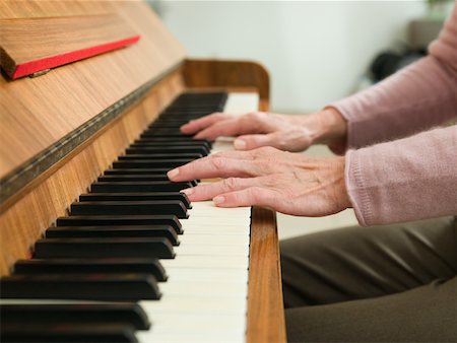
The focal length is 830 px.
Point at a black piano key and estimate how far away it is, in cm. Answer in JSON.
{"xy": [92, 266], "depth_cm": 51.1}
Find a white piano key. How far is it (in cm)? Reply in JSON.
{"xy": [195, 305], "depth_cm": 49.1}
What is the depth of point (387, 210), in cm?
60.3
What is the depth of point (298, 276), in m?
0.75
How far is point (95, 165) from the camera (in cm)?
66.7
